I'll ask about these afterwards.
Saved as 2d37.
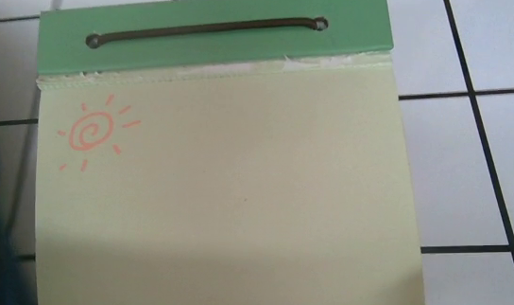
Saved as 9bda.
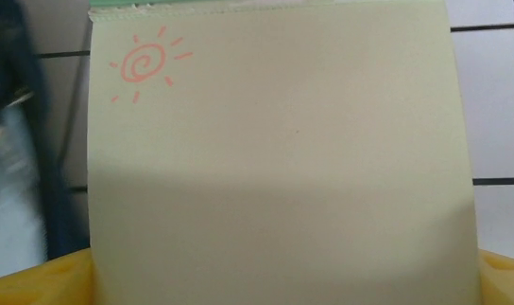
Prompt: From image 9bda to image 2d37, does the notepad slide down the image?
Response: yes

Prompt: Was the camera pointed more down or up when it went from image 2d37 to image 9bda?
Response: down

